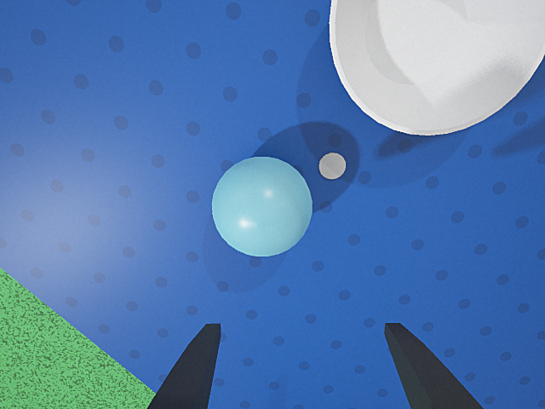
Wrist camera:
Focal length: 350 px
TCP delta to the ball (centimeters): left: 2, then up: 4, then forward: 6
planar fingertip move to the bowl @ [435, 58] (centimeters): right: 9, then up: 12
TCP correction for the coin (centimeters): right: 3, then up: 5
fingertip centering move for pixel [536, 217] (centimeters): right: 19, then up: 1
